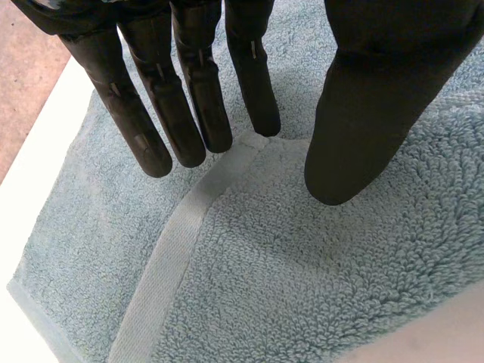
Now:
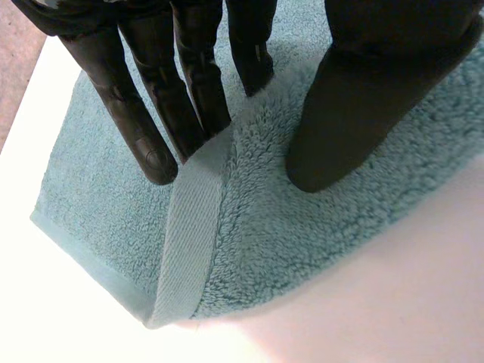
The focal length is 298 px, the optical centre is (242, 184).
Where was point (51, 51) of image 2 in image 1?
[53, 106]
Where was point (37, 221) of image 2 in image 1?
[13, 290]
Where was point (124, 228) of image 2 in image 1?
[106, 317]
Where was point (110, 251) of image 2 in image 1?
[89, 344]
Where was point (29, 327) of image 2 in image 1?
out of view
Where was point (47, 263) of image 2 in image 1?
[17, 344]
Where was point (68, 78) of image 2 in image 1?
[66, 135]
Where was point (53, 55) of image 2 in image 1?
[54, 111]
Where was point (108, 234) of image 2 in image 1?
[89, 323]
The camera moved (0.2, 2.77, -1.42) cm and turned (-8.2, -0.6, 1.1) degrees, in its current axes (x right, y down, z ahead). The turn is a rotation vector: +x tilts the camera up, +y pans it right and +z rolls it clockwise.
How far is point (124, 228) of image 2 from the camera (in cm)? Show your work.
In image 1: (106, 317)
Lens distortion: small
Without the rotation = (106, 317) rotated by (8.2, 0.6, -1.1) degrees = (119, 271)
Parallax in y = 271 - 228 = 43 px
Pixels from centre = 271 - 184 = 87 px
Depth = (focal length × move down - pixels from centre × move ahead) / parallax = (298 × 2.77 - 87 × (-1.42)) / 43 = (825.46 - (-123.54)) / 43 = 949 / 43 = 22.1 cm
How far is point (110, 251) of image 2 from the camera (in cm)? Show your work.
In image 1: (89, 344)
Lens distortion: small
Without the rotation = (89, 344) rotated by (8.2, 0.6, -1.1) degrees = (105, 295)
Parallax in y = 295 - 251 = 44 px
Pixels from centre = 295 - 184 = 111 px
Depth = (focal length × move down - pixels from centre × move ahead) / parallax = (298 × 2.77 - 111 × (-1.42)) / 44 = (825.46 - (-157.62)) / 44 = 983.08 / 44 = 22.3 cm
